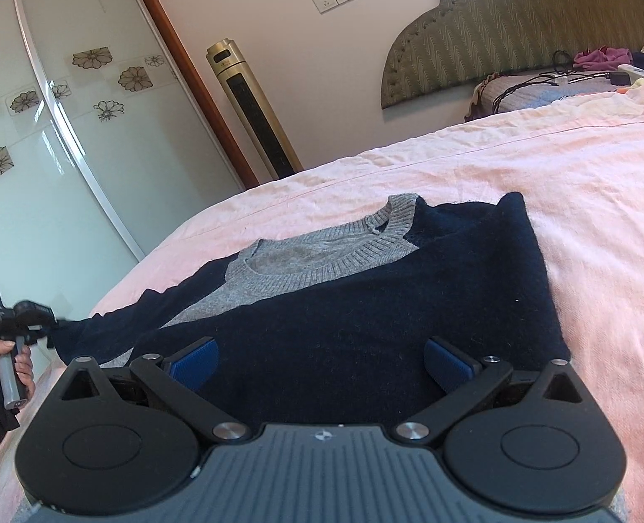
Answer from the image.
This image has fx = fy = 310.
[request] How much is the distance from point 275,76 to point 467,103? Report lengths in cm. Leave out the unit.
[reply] 80.3
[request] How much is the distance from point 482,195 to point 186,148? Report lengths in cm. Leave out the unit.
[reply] 129.8
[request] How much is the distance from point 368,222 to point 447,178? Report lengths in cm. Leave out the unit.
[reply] 9.6
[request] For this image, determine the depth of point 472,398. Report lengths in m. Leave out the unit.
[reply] 0.067
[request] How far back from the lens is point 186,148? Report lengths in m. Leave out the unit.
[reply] 1.219
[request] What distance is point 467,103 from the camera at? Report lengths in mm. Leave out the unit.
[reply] 1016
